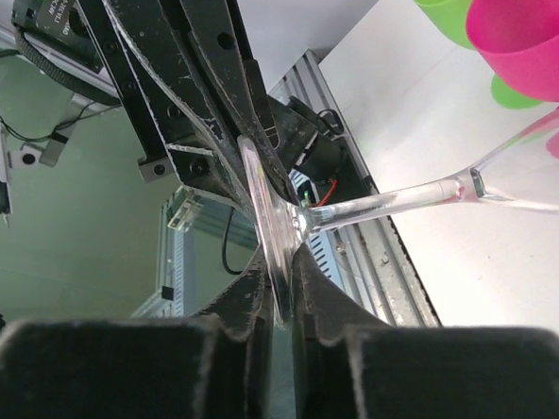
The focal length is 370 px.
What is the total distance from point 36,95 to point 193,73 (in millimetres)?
702

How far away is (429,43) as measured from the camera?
1.623ft

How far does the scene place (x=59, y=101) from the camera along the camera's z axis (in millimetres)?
709

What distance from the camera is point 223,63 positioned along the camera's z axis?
154 millimetres

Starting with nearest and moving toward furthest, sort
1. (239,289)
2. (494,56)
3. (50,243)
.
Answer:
(239,289) < (494,56) < (50,243)

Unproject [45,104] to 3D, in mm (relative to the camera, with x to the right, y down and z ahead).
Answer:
(-446, -201, 707)

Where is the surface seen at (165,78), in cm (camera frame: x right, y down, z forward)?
(-4.7, -5.4, 15.2)

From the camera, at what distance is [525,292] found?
1.011 feet

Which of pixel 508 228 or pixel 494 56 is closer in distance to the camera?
pixel 494 56

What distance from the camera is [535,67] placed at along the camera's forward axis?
219 mm

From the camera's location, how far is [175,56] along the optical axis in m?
0.154

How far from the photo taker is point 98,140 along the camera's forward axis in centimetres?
144.6

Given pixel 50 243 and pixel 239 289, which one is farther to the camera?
pixel 50 243

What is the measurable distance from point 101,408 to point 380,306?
411mm

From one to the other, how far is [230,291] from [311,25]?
713 millimetres

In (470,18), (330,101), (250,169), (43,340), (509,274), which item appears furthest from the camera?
(330,101)

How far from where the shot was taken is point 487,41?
0.246 m

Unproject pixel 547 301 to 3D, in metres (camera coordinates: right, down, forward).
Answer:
(0.219, 0.075, 0.294)

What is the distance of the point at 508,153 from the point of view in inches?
5.50

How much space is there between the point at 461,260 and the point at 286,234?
295mm

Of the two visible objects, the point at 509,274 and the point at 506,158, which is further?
the point at 509,274

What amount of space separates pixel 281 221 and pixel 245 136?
0.038 m

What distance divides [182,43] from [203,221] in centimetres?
74.4
